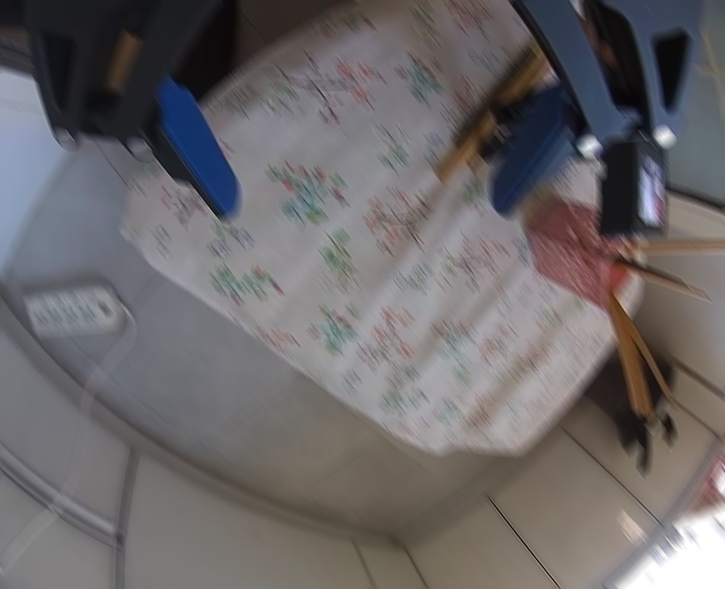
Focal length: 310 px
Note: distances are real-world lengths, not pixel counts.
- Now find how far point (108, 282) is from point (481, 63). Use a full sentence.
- Measured point to point, point (481, 63) and point (108, 282) are 58.2 cm apart.
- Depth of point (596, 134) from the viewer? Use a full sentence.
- Measured from the camera, point (596, 134) is 5.6 cm away.
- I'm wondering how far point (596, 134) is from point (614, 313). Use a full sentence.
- Measured in 3D, the distance from point (614, 313) to point (596, 134) is 25.5 cm.
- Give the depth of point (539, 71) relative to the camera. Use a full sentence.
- Point (539, 71) is at a depth of 22.4 cm.
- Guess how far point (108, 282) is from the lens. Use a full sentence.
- The camera sees point (108, 282) at a depth of 38.8 cm.
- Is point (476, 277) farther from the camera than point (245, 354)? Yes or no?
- no
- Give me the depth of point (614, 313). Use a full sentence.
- Point (614, 313) sits 22.7 cm from the camera.
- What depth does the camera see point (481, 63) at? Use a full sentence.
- From the lens, point (481, 63) is about 20.8 cm away.
